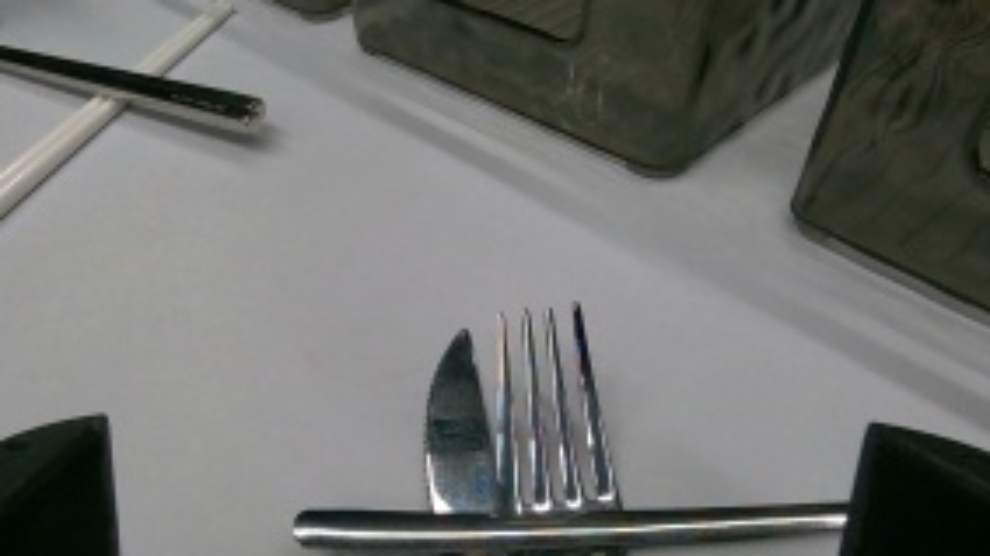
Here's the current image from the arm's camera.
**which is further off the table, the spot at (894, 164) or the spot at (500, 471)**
the spot at (894, 164)

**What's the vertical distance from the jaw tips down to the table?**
49 millimetres

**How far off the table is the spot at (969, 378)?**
0 millimetres

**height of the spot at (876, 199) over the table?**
17 millimetres

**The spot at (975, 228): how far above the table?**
19 millimetres

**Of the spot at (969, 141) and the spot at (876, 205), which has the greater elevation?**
the spot at (969, 141)

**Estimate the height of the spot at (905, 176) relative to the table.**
25 millimetres

